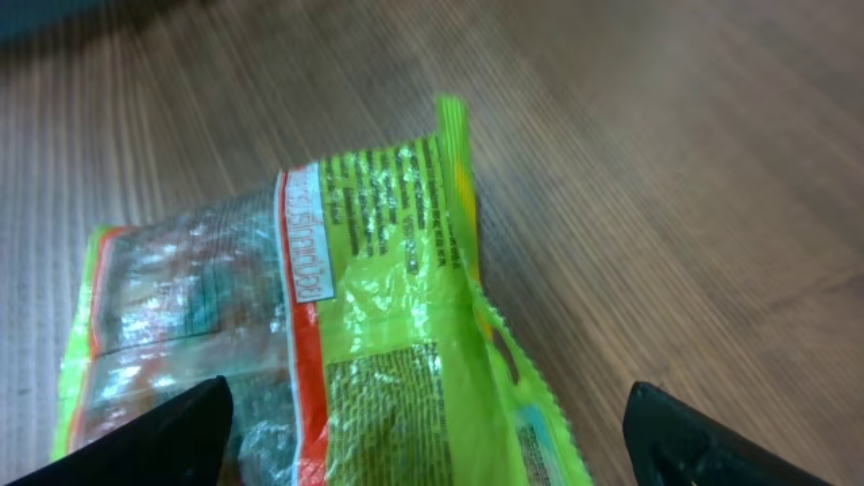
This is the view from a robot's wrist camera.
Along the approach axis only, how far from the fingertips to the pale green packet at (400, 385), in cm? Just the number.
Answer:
2.2
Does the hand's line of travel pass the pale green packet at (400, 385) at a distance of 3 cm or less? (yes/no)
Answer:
yes
